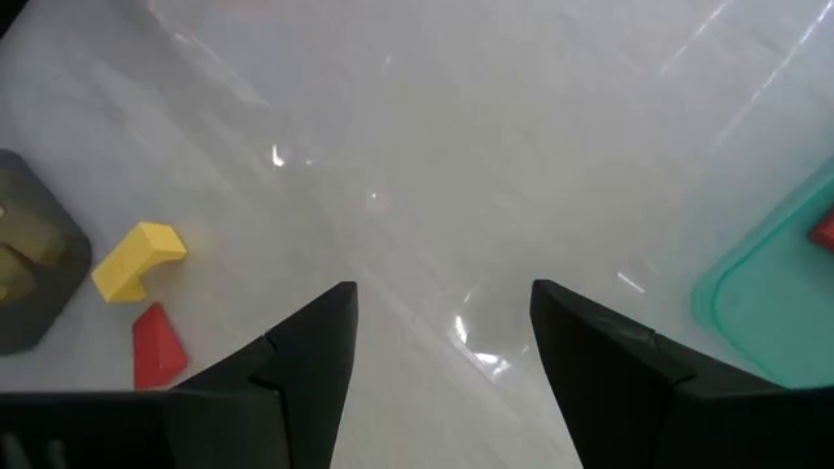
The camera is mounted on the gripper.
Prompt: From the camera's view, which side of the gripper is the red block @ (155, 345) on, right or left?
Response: left

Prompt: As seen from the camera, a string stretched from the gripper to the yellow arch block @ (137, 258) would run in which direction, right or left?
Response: left

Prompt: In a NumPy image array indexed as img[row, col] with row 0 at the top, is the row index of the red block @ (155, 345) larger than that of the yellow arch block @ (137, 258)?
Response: yes

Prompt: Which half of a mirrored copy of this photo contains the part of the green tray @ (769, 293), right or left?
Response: left

